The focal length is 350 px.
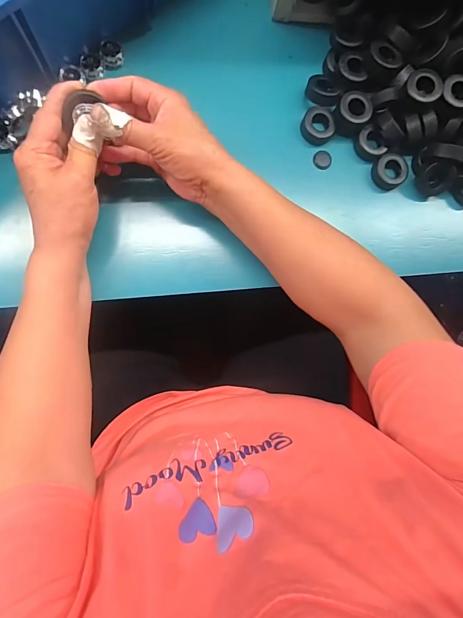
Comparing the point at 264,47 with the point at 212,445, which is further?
the point at 264,47

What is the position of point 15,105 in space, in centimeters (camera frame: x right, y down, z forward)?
(-21.3, -20.0, 33.3)

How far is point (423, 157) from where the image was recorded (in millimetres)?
401

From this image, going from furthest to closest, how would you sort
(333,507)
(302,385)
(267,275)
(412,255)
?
(302,385), (412,255), (267,275), (333,507)

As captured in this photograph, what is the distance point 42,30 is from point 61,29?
0.099 ft

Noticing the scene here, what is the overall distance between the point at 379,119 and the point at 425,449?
13.70 inches

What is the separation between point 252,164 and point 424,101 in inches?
7.64

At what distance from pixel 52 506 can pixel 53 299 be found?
162 mm

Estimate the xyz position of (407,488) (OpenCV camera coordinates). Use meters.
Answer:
(0.115, 0.117, 0.229)

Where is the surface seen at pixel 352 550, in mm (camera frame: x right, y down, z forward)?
(72, 144, 210)

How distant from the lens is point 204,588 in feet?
0.666

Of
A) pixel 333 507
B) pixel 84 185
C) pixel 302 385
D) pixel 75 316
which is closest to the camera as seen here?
pixel 333 507

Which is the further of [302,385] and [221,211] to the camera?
[302,385]

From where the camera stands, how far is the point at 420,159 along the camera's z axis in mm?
404

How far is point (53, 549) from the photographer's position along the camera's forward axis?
23.8 centimetres

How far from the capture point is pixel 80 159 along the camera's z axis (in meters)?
0.284

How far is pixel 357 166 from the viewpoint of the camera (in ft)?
1.328

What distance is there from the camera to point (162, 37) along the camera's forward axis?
38.5 centimetres

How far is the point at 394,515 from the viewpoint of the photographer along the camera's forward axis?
0.219m

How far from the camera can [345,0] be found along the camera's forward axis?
1.278 feet

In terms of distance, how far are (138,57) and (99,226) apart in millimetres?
198

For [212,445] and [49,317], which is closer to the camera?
[49,317]

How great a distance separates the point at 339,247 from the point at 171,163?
0.165 m
